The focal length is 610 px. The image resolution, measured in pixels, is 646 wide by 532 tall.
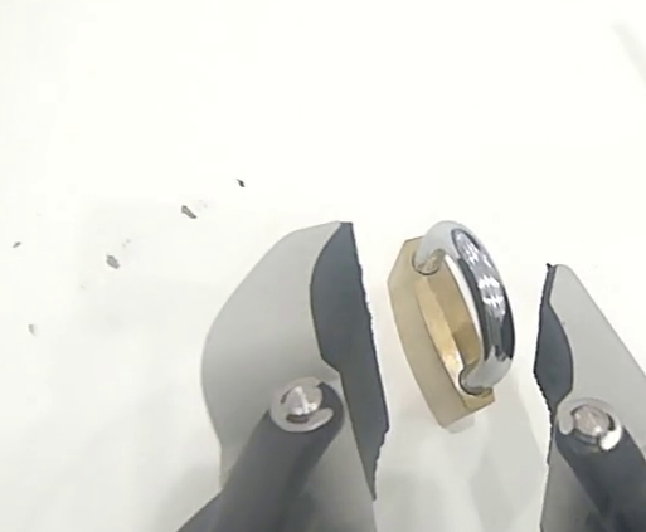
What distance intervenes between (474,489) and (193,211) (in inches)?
4.45

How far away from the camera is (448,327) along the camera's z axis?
0.475 ft

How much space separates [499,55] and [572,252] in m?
0.078

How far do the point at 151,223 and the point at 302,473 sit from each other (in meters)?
0.121

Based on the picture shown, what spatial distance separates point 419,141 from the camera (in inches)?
7.77

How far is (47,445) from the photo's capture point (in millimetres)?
165

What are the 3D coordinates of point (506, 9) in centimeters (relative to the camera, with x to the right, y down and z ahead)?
(6.7, -9.6, 21.7)

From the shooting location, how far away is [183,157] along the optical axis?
7.64 inches

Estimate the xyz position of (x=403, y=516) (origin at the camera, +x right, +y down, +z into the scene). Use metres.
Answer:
(0.021, 0.067, 0.158)

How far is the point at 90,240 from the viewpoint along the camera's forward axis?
185 mm

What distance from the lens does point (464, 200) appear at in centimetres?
19.0

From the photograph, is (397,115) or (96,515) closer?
(96,515)

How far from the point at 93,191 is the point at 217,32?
0.066 metres

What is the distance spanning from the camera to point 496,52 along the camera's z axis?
0.210 metres

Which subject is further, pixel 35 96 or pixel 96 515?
pixel 35 96

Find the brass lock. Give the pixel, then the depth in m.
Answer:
[436,355], 0.147 m

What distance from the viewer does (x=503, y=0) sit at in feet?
0.717
